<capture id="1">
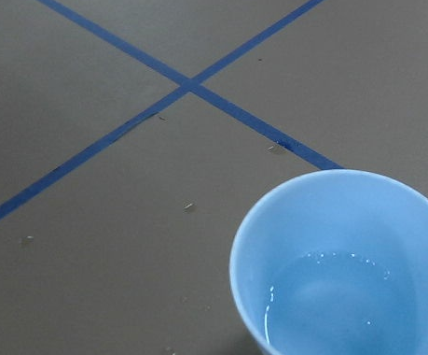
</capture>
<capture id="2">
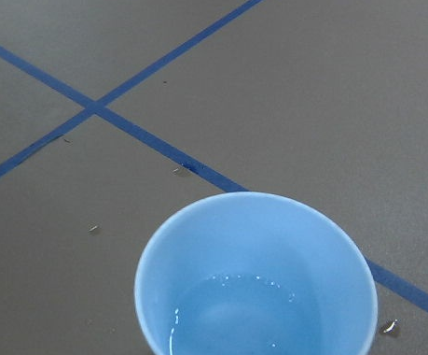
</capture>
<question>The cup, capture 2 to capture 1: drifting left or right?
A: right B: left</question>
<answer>A</answer>
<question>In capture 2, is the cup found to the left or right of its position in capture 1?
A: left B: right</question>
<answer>A</answer>
